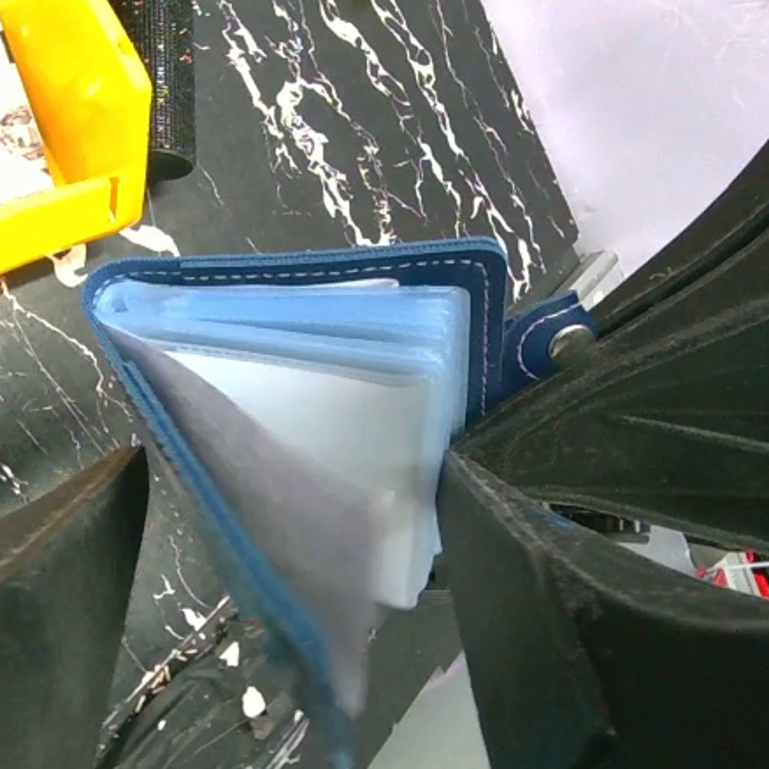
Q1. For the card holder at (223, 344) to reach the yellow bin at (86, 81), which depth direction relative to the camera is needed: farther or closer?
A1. Farther.

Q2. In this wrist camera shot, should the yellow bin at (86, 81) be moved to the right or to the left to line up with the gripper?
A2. Right.

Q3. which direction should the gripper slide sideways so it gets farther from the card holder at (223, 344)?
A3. Right.

